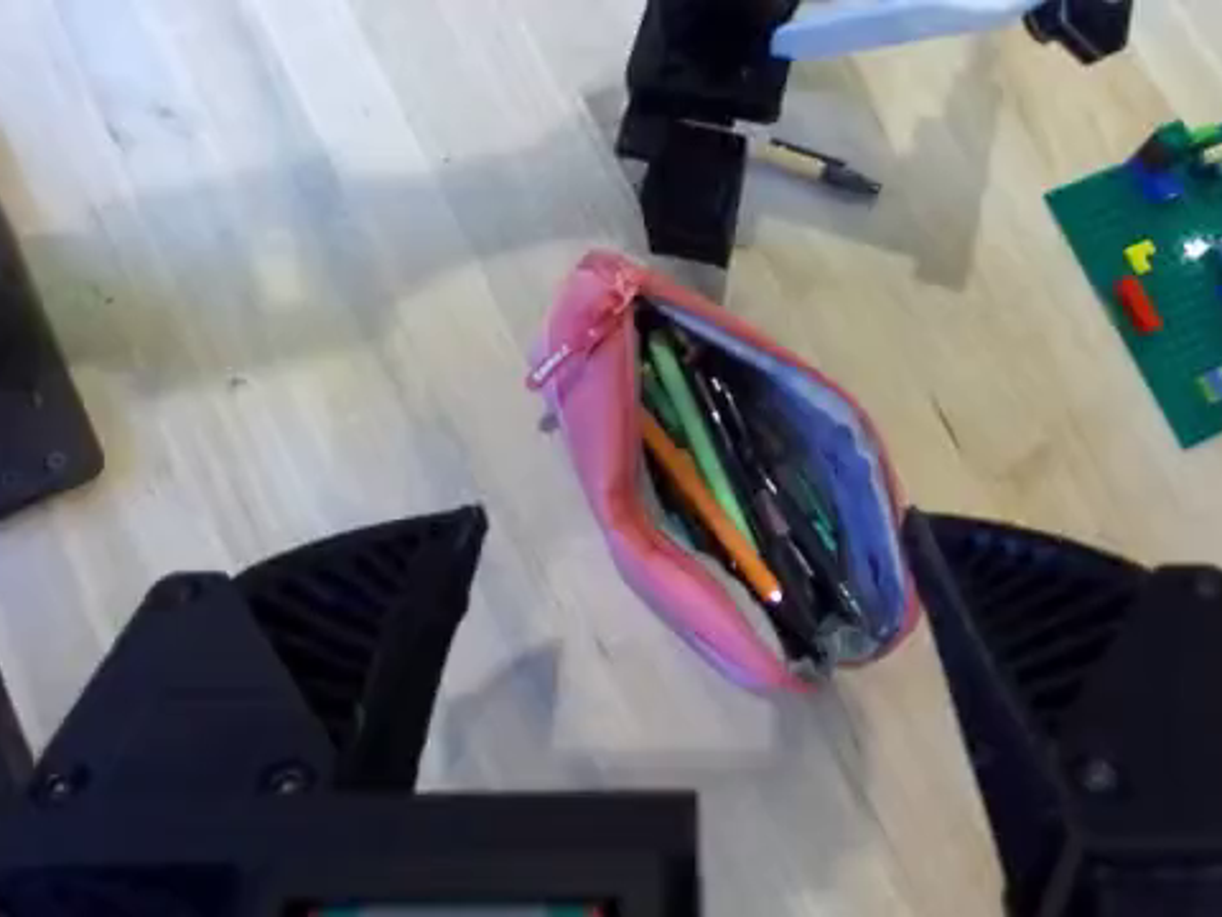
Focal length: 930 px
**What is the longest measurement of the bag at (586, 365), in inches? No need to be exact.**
9

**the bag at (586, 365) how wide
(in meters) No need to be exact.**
0.12

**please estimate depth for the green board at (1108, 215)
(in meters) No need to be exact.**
0.53

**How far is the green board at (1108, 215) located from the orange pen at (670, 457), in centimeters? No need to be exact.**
30

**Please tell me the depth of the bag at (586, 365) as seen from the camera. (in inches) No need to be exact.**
16

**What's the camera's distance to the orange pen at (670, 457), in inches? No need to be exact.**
17

